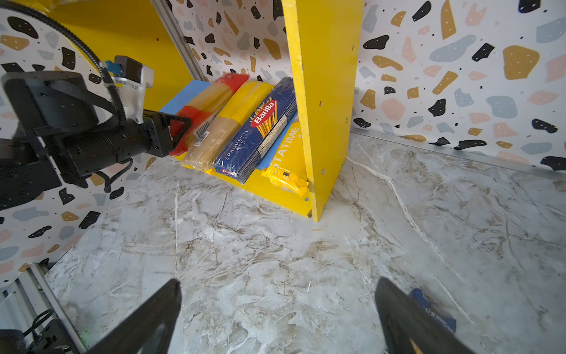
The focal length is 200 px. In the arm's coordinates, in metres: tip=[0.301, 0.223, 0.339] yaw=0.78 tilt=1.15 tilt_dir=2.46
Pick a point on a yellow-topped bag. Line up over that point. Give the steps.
Yellow-topped bag: at (207, 148)
Going straight down, the gripper lands at: (318, 326)
Error right in the image ~ -0.170 m
Error up in the image ~ 0.259 m
Image right, in the arm's axes = (cos(yaw), sin(yaw)) = (cos(0.78), sin(0.78)) = (0.711, 0.703)
Image up, in the arm's axes = (-sin(yaw), cos(yaw)) = (-0.703, 0.711)
Move = error right * image right + error up * image up = -0.170 * (0.711, 0.703) + 0.259 * (-0.703, 0.711) = (-0.303, 0.065) m
Target = tip + move = (0.301, 0.223) + (-0.303, 0.065) = (-0.002, 0.288) m
Length of the move = sqrt((-0.303)**2 + 0.065**2) = 0.310 m
Already lined up (within 0.02 m)? 0.310 >= 0.02, so no
